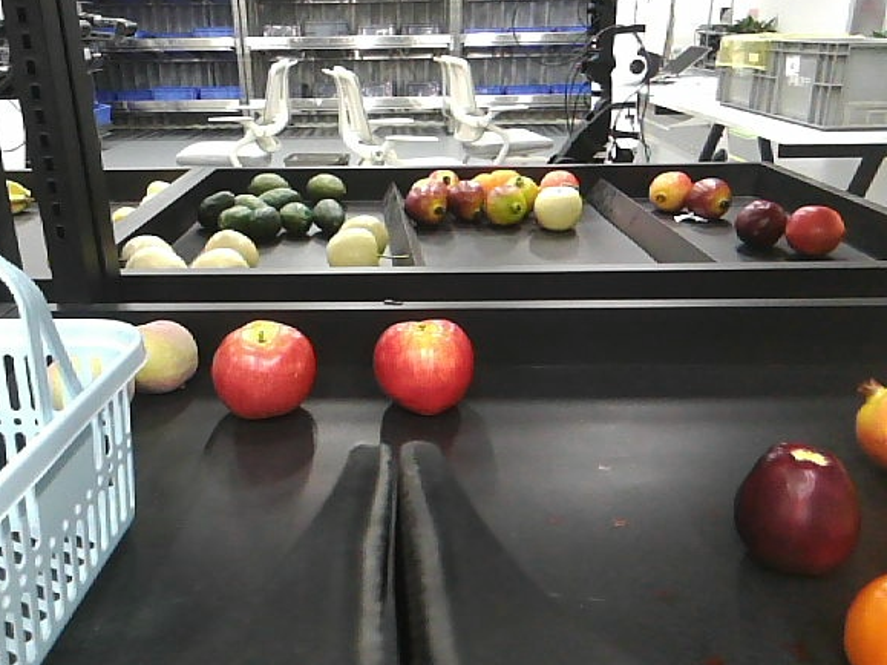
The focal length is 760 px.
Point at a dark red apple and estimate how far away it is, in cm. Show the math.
Position in the image: (797, 503)
Opposite edges: (797, 443), (797, 573)
Apparent span = 573 - 443 = 130 px
Actual span ≈ 8.5 cm
Depth = focal length × actual span / apparent span = 760 × 8.5 / 130 = 49.7 cm
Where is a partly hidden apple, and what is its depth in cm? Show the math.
Position in the image: (558, 207)
Opposite edges: (533, 208), (581, 208)
Apparent span = 581 - 533 = 48 px
Actual span ≈ 8.2 cm
Depth = focal length × actual span / apparent span = 760 × 8.2 / 48 = 129.8 cm
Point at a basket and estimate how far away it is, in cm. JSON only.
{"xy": [20, 486], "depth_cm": 37.8}
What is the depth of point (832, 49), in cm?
194.2
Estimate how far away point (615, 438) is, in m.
0.69
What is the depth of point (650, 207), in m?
1.51
